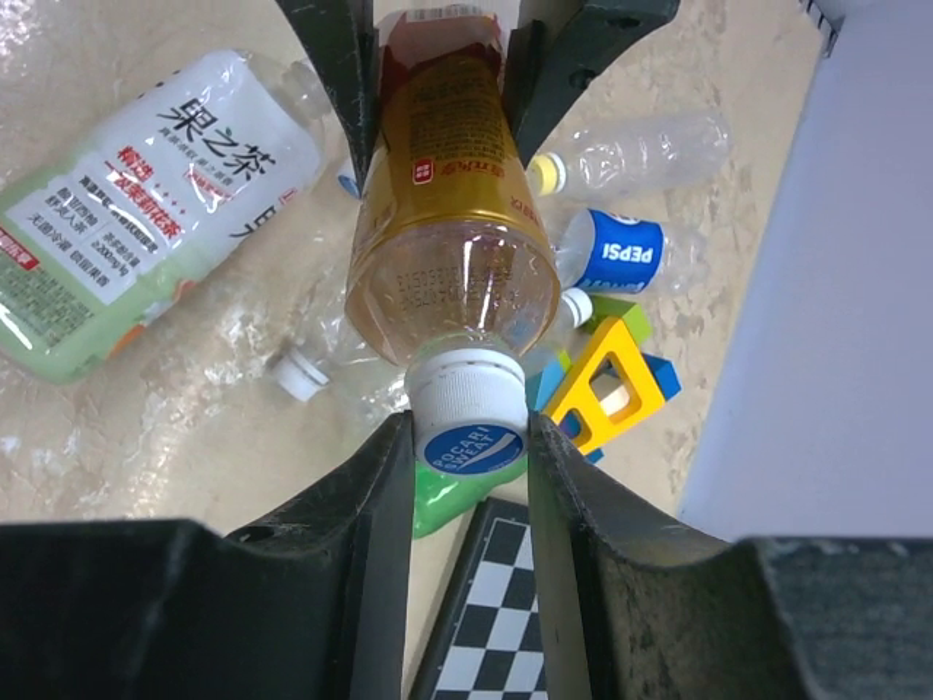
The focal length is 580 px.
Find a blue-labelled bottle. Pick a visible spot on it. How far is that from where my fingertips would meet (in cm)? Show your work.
Where the fingertips would meet: pixel (472, 428), depth ≈ 14.9 cm
Blue-labelled bottle: pixel (610, 254), depth ≈ 45.4 cm
Forward = object depth - fingertip depth = 45.4 - 14.9 = 30.5 cm
Right of the fingertips ≈ 10.6 cm
Down from the fingertips ≈ -10.0 cm
Straight-line distance = √(forward² + right² + down²) = √(30.5² + 10.6² + (-10.0)²) = 33.8 cm
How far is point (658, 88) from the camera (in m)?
0.532
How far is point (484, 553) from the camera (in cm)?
46.1
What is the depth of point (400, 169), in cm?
16.4
